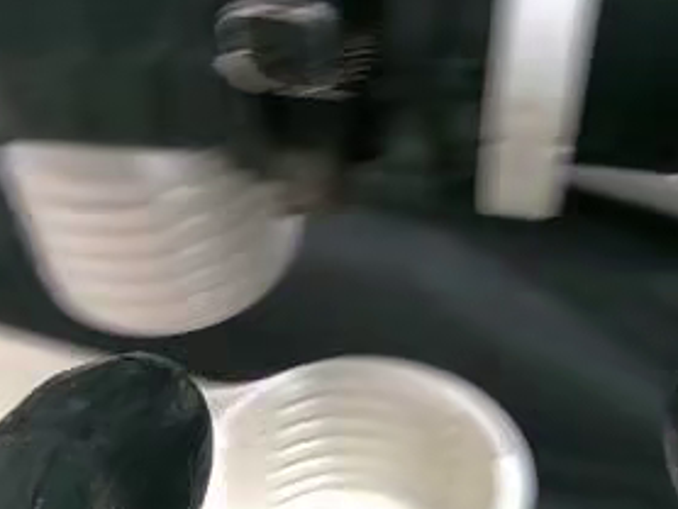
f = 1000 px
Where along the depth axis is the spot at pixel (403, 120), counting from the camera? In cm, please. approx. 13.6 cm
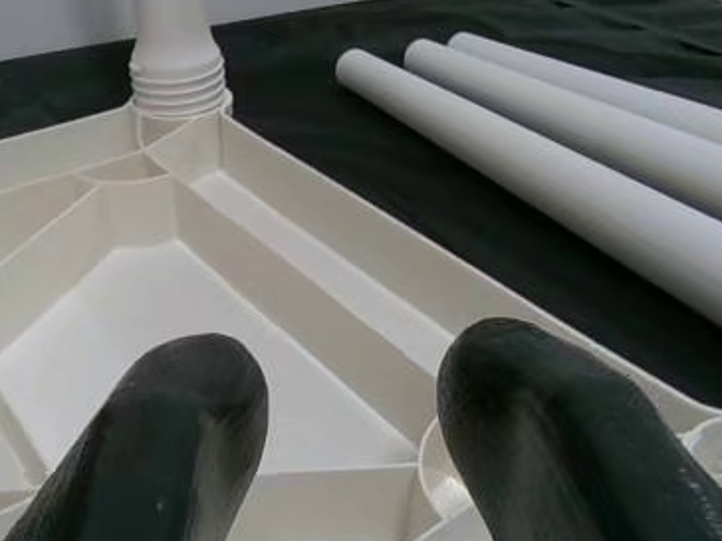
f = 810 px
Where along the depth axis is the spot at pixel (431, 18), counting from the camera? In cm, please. approx. 63.7 cm
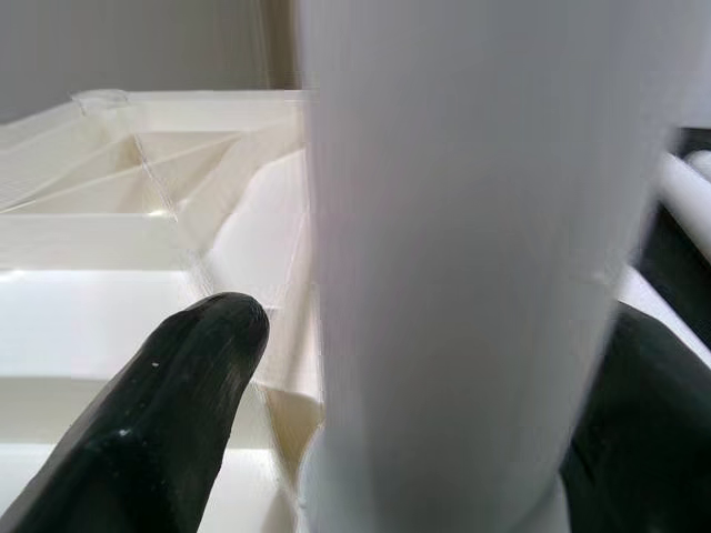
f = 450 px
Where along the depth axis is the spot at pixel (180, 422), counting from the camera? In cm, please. approx. 6.1 cm
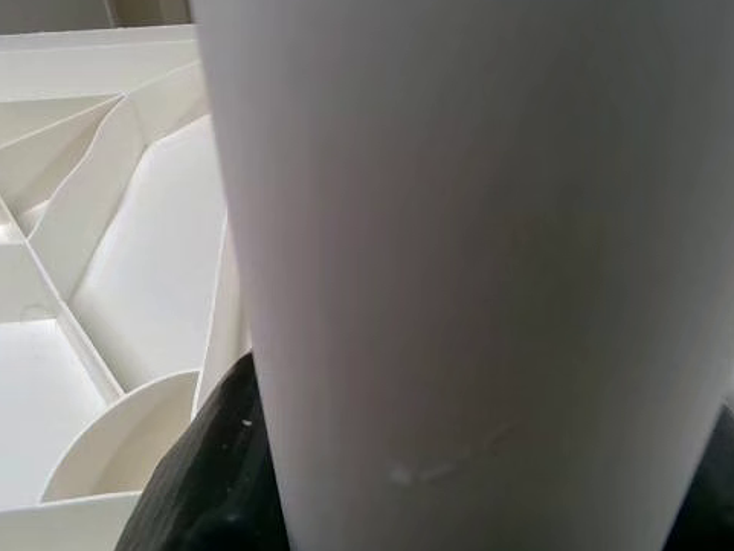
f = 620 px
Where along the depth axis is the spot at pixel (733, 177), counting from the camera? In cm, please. approx. 4.7 cm
